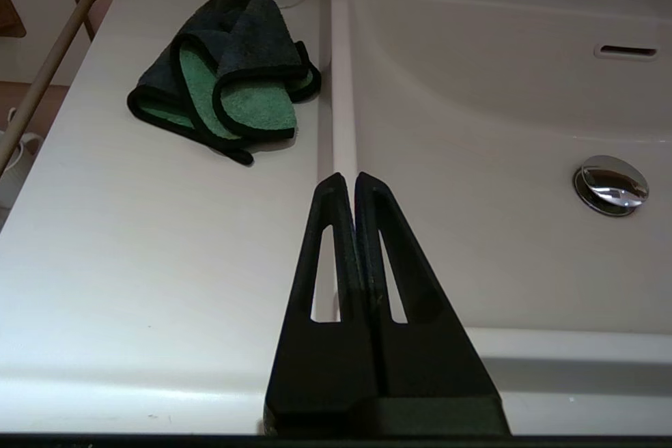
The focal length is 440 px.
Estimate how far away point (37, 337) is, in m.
0.262
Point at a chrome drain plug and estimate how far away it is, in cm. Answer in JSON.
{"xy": [612, 183], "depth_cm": 43.8}
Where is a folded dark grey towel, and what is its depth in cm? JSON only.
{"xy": [222, 68], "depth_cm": 34.5}
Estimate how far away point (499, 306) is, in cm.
35.1
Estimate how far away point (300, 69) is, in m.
0.375
